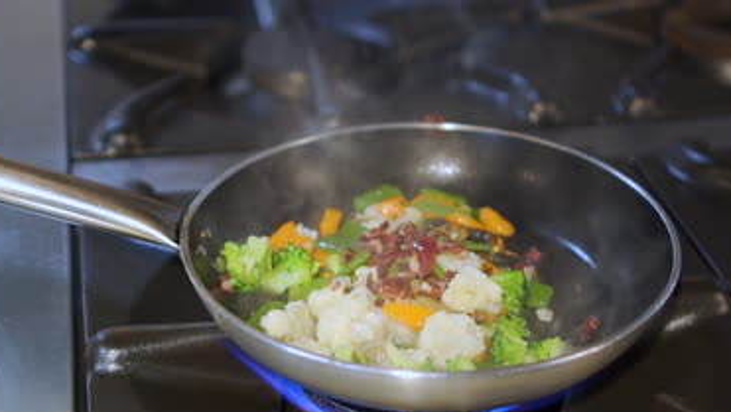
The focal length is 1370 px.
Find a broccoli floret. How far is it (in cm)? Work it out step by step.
Pixel: (288, 271)
Edges: (261, 286), (312, 257)
Size in pixels = sqrt((312 - 261)^2 + (286 - 257)^2) = 59 px
Real size: about 3.5 cm
Distance = focal length * real size / size in pixels = 1370 * 3.5 / 59 = 81.3 cm
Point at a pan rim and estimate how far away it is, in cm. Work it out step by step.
Pixel: (408, 371)
Edges: (180, 237), (680, 269)
Size in pixels = sqrt((680 - 180)^2 + (269 - 237)^2) = 501 px
Real size: about 25.7 cm
Distance = focal length * real size / size in pixels = 1370 * 25.7 / 501 = 70.3 cm
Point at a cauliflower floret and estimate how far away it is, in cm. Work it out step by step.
Pixel: (450, 338)
Edges: (420, 340), (481, 336)
Size in pixels = sqrt((481 - 420)^2 + (340 - 336)^2) = 61 px
Real size: about 3.3 cm
Distance = focal length * real size / size in pixels = 1370 * 3.3 / 61 = 74.1 cm
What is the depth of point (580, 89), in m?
1.069
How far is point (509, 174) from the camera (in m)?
0.907
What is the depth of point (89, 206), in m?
0.765
